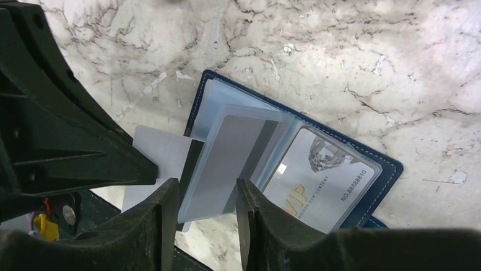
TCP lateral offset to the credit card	7.6 cm right
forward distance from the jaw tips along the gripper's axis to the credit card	1.9 cm
